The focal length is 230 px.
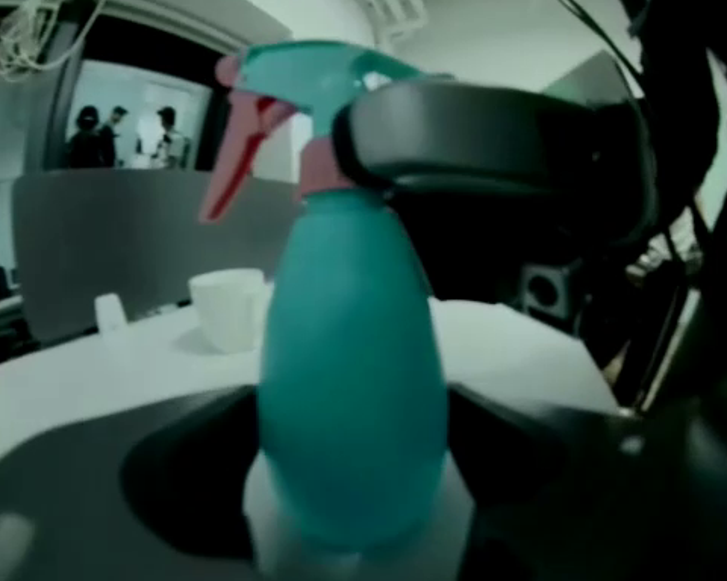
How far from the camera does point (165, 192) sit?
28.3 centimetres

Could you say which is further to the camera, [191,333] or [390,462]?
[191,333]

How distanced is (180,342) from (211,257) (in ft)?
0.677

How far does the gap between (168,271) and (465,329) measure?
1.521 ft

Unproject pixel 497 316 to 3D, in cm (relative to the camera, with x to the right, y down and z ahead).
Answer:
(18.5, 3.8, 29.3)

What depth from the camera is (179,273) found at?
0.330 meters

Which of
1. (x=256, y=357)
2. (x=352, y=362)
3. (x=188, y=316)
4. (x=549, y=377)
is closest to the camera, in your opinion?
(x=352, y=362)

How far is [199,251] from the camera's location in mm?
356

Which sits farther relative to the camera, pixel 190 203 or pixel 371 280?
pixel 190 203

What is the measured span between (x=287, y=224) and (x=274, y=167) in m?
0.444

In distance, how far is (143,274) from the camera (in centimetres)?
27.4

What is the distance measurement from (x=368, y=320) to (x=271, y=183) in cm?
53.3

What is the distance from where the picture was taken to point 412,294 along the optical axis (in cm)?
6.3

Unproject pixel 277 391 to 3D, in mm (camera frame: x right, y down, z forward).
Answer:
(-25, 30, 62)

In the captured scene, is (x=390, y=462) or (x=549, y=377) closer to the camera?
(x=390, y=462)

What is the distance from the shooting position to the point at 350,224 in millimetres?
58

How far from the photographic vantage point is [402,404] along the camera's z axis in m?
0.060

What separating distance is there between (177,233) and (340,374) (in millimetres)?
423

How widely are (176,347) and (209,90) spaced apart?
4.229ft

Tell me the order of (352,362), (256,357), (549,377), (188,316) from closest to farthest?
(352,362) < (549,377) < (256,357) < (188,316)

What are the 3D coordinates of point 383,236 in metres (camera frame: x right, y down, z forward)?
(0.006, -0.015, 0.061)

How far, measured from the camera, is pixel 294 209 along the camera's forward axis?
54.8 centimetres

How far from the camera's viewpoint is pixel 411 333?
62 mm
